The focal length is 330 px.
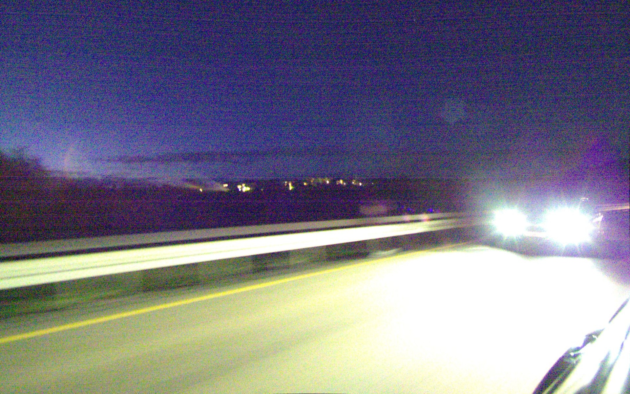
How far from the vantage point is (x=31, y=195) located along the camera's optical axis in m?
10.3

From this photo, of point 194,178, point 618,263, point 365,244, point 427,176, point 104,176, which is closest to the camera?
point 618,263

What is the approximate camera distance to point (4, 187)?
401 inches

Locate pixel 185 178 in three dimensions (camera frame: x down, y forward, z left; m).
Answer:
(-3.19, 71.35, 27.42)

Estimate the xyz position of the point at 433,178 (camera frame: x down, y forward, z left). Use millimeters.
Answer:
(-2025, 47524, -17952)

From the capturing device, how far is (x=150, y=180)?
6312 centimetres

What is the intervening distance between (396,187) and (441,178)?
6.99 metres

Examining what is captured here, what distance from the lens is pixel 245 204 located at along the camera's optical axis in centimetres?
7143

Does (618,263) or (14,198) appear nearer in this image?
(618,263)

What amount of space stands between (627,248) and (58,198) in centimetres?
1710

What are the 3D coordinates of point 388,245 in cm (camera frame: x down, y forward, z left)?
(159, 1021, -245)

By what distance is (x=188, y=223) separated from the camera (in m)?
11.2

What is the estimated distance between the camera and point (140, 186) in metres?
59.7

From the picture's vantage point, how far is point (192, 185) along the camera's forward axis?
225 ft

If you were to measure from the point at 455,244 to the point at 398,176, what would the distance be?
129 ft

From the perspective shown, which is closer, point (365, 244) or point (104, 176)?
point (365, 244)

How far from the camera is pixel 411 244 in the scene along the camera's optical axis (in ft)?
33.9

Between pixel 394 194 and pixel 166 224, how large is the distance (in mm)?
36586

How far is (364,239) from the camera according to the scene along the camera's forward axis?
8741 millimetres

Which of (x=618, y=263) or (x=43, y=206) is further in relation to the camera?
(x=43, y=206)

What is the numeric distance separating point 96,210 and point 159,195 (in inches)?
2297

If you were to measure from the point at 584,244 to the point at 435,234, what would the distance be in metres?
4.80

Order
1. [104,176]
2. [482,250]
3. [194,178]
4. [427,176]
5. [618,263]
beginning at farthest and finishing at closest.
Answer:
[194,178]
[427,176]
[104,176]
[482,250]
[618,263]
